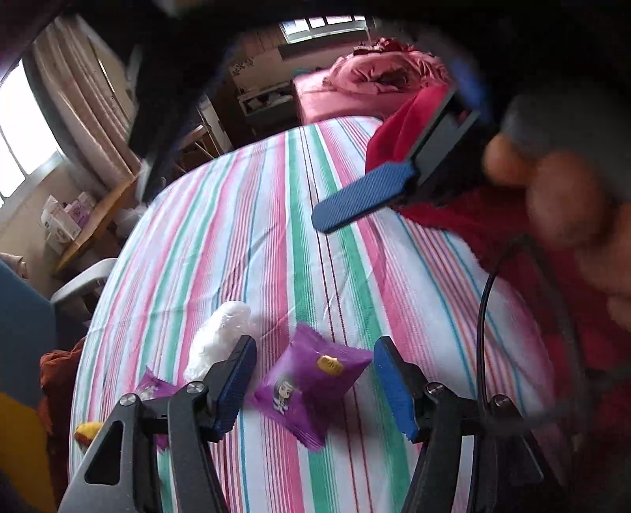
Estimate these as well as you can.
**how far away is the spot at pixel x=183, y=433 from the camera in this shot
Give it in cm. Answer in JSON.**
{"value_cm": 5.3}

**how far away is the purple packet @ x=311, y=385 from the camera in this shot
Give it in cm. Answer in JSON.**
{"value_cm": 11.9}

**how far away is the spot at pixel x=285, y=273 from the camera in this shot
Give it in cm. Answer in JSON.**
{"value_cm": 21.0}

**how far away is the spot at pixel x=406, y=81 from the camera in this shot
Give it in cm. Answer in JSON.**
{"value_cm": 67.2}

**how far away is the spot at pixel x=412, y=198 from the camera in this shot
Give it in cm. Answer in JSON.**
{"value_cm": 10.7}

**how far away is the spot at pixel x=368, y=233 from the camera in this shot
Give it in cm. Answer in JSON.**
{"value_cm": 20.7}

